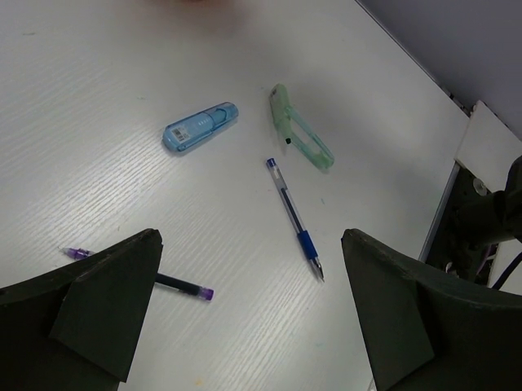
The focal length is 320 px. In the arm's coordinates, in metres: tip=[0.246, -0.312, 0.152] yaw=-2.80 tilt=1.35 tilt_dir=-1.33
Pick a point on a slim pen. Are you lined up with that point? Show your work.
Slim pen: at (194, 288)
Where the gripper would land, going straight down: (191, 283)
Error right in the picture ≈ 0.003 m
Error up in the picture ≈ -0.003 m
Picture right, in the arm's axes = (cos(yaw), sin(yaw)) = (cos(-2.80), sin(-2.80)) = (-0.942, -0.335)
Picture up, in the arm's axes = (-sin(yaw), cos(yaw)) = (0.335, -0.942)
Move = error right × picture right + error up × picture up = 0.003 × (-0.942, -0.335) + (-0.003) × (0.335, -0.942) = (-0.004, 0.002) m
New position = tip + move = (0.246, -0.312) + (-0.004, 0.002) = (0.242, -0.310) m
Length of the move = √((-0.004)² + 0.002²) = 0.004 m
Lined up (within 0.02 m)? 0.004 < 0.02, so yes
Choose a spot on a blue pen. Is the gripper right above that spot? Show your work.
Blue pen: at (303, 236)
Where the gripper would land, going straight down: (191, 283)
Error right in the picture ≈ 0.110 m
Error up in the picture ≈ 0.054 m
Picture right, in the arm's axes = (cos(yaw), sin(yaw)) = (cos(-2.80), sin(-2.80)) = (-0.942, -0.335)
Picture up, in the arm's axes = (-sin(yaw), cos(yaw)) = (0.335, -0.942)
Move = error right × picture right + error up × picture up = 0.110 × (-0.942, -0.335) + 0.054 × (0.335, -0.942) = (-0.086, -0.088) m
New position = tip + move = (0.246, -0.312) + (-0.086, -0.088) = (0.160, -0.400) m
Length of the move = √((-0.086)² + (-0.088)²) = 0.123 m
Lined up (within 0.02 m)? 0.123 ≥ 0.02, so no
